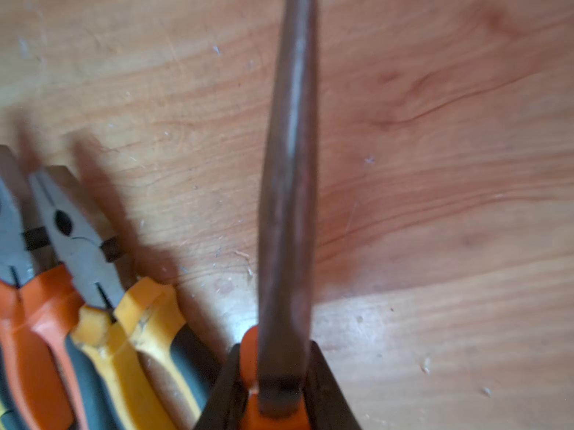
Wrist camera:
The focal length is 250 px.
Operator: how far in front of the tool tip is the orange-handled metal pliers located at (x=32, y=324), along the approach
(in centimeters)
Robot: 1.7 centimeters.
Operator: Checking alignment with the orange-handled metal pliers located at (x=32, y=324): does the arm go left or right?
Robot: Left.
